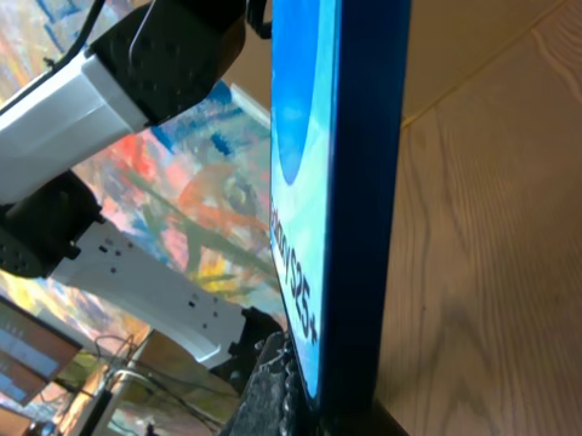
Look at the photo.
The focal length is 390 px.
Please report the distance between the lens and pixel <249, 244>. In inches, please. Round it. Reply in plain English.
About 48 inches from the camera.
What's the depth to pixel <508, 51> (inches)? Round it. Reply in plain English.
27 inches or so.
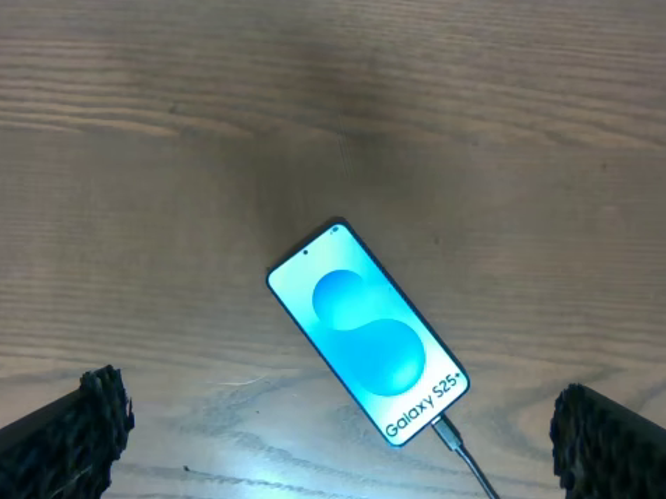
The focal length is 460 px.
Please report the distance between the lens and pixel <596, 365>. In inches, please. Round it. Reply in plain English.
About 13 inches from the camera.
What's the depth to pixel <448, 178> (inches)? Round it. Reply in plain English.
14 inches or so.
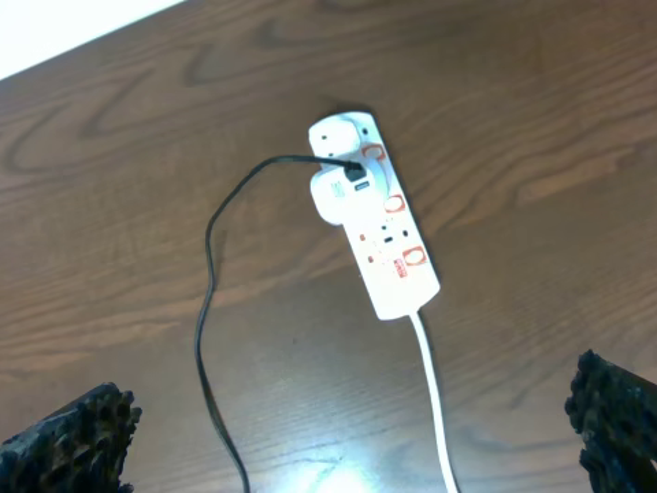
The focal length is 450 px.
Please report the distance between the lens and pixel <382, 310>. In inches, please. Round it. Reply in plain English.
About 17 inches from the camera.
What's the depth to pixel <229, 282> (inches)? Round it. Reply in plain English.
18 inches or so.
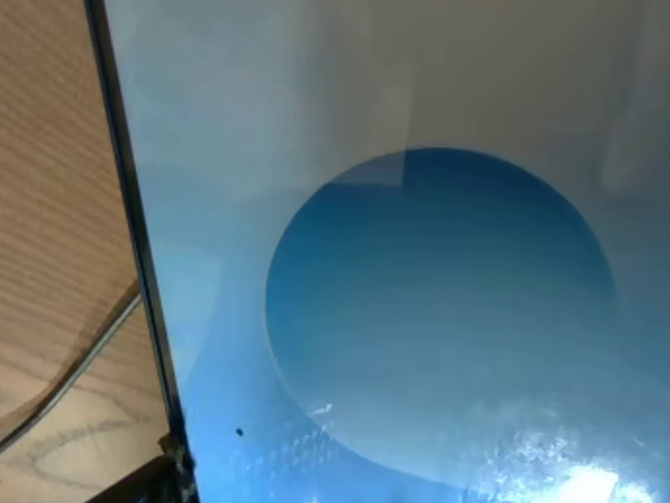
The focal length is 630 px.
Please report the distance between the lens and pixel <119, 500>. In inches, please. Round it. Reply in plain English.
About 3 inches from the camera.
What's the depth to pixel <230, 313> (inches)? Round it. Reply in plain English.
3 inches or so.
